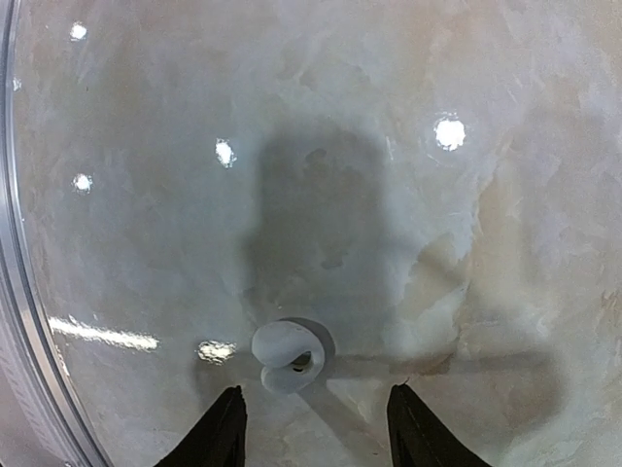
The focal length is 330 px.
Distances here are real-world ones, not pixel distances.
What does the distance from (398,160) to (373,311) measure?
4.7cm

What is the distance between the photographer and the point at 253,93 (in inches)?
3.75

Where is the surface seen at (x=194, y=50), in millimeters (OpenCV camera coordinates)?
(-40, -61, 96)

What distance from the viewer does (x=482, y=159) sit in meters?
0.09

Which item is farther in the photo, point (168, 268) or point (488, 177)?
point (168, 268)

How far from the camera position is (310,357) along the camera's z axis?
10.7 centimetres

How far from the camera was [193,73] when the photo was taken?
0.10 meters

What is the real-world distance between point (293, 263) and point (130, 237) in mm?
67

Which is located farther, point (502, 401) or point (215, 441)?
point (502, 401)

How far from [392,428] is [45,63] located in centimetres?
21.5

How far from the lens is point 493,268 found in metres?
0.09

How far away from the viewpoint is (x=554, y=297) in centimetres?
8.7

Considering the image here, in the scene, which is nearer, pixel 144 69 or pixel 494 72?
pixel 494 72

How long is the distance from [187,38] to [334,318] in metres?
0.11

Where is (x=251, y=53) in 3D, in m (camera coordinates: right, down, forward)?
(-0.019, -0.056, 0.092)

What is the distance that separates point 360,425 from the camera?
11.2 centimetres

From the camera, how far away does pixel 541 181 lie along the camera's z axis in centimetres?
8.1

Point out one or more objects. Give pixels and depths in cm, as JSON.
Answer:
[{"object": "white earbud", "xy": [289, 354], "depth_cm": 10.5}]
